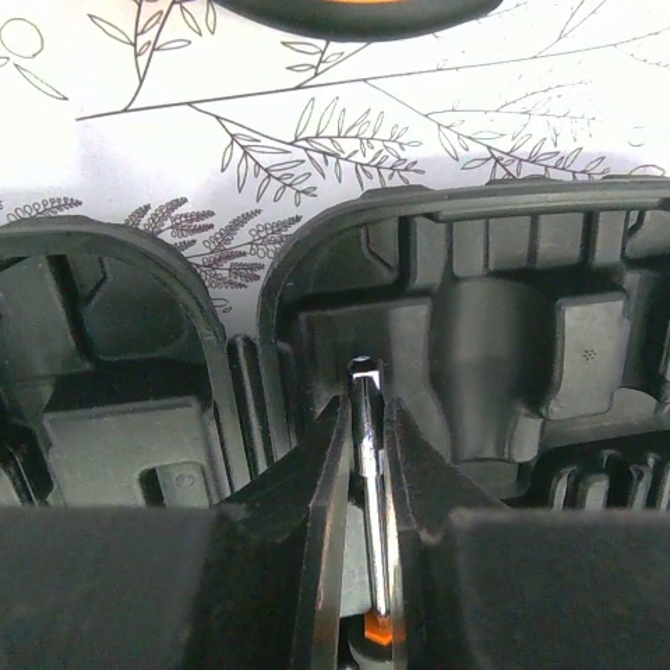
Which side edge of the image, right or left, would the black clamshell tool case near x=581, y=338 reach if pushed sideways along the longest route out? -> left
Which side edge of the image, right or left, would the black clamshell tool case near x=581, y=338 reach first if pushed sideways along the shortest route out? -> right
